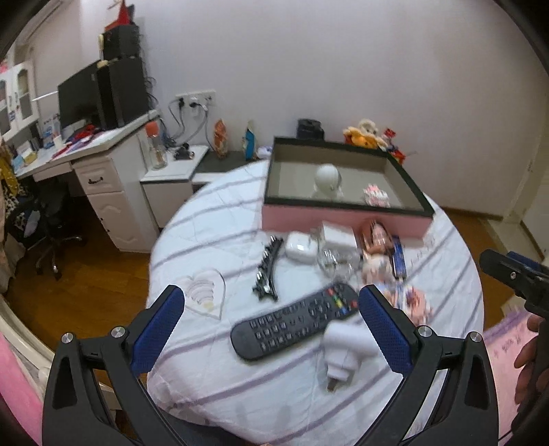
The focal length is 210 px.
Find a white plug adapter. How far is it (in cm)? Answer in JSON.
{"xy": [343, 350], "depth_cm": 15.6}
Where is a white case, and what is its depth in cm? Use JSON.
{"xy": [300, 244], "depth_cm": 27.3}
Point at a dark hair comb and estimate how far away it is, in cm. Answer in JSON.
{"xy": [269, 269], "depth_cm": 25.1}
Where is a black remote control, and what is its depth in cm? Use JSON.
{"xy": [295, 321], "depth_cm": 19.8}
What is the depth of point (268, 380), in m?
0.162
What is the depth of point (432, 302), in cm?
21.1
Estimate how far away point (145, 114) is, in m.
0.924
